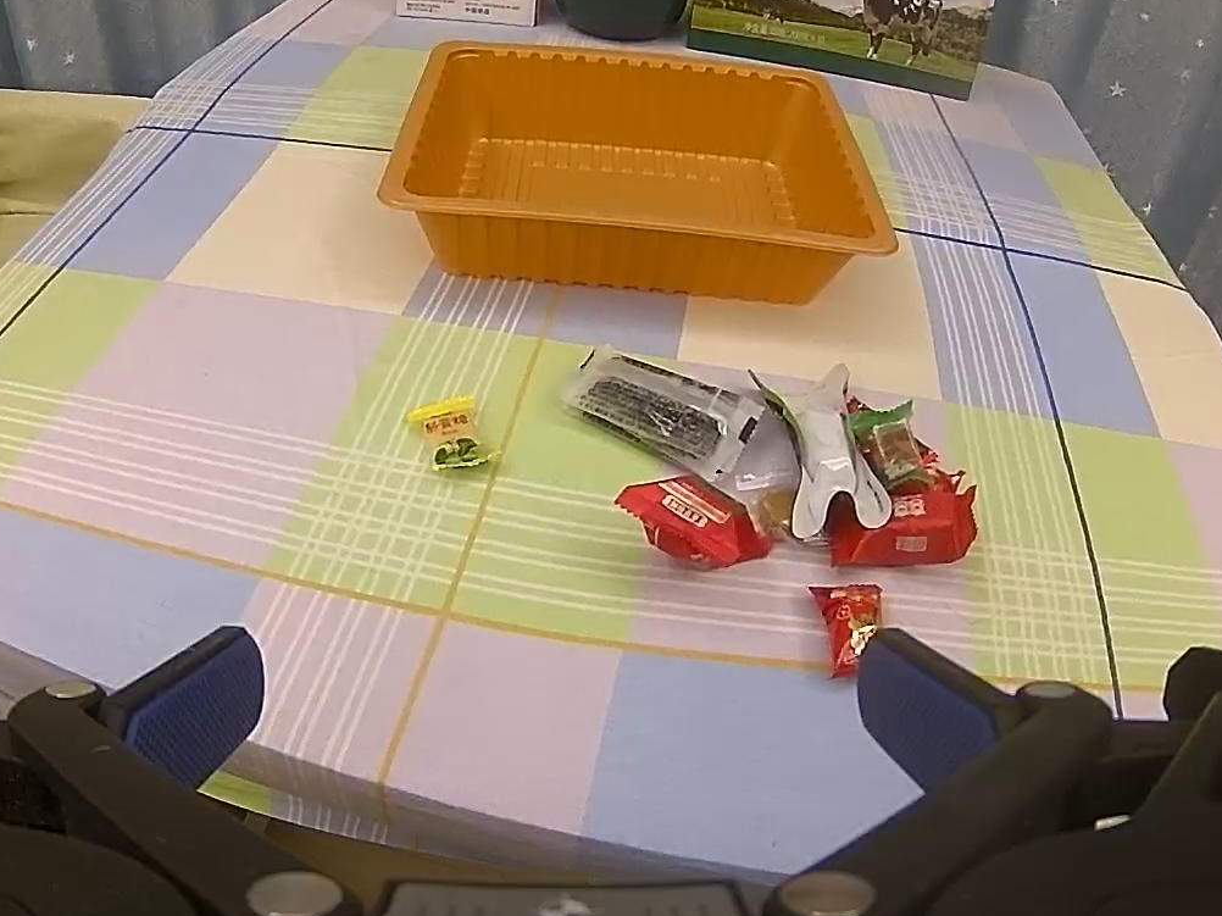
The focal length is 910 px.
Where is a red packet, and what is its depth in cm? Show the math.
Location: (683, 515)
Endpoints: (675, 557), (712, 488)
Size in the image = √((712 - 675)² + (557 - 488)²) = 78 px
Real size ≈ 3.0 cm
Depth = focal length · real size / size in the image = 910 · 3.0 / 78 = 35.0 cm
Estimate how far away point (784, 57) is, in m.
0.77
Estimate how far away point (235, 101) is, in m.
0.65
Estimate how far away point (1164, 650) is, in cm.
34.3
